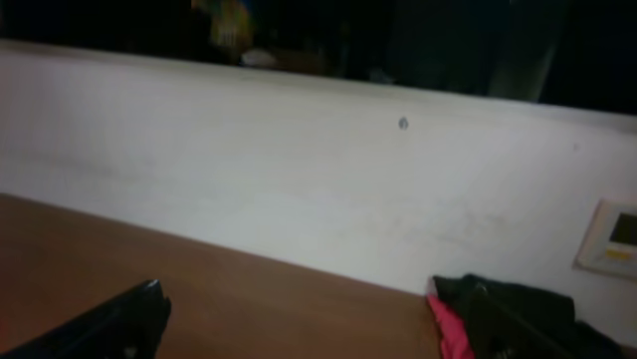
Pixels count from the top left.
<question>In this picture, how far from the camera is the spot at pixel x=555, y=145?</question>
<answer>~20.6 in</answer>
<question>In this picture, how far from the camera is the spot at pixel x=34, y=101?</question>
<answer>~29.6 in</answer>
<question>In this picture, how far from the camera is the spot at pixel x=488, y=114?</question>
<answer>~21.1 in</answer>
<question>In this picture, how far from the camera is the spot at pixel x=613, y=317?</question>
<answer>~22.8 in</answer>
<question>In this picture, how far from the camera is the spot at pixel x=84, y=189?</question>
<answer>~31.3 in</answer>
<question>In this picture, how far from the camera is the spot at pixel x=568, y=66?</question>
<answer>~20.1 in</answer>
